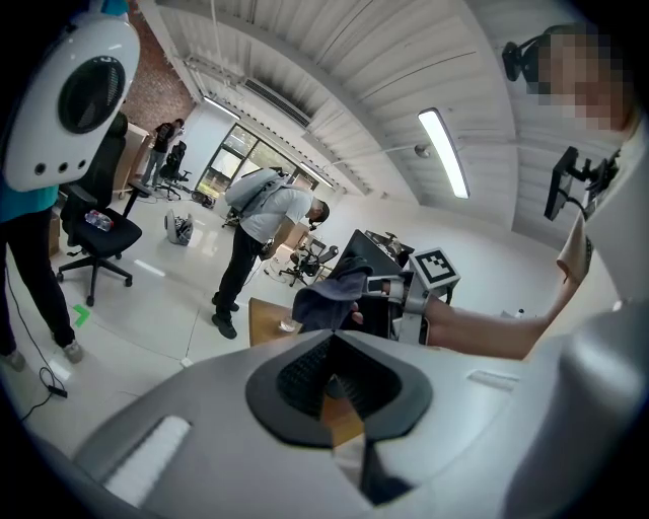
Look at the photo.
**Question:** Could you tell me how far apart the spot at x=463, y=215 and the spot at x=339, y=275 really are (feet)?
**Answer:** Straight line: 9.8 feet.

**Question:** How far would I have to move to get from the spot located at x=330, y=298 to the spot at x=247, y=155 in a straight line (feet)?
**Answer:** That's roughly 18.5 feet.

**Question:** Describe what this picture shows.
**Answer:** A wide-angle view past a grey gripper with black jaws shows a bright workspace with several people, office chairs, a white robot-like machine on the left, and an arm reaching in from the right with a dark blue-grey cloth near the hand.

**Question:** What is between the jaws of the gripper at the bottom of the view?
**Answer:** Nothing, the jaws look empty.

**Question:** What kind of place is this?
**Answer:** It is a large indoor room with a shiny pale floor, a white ribbed ceiling and office chairs.

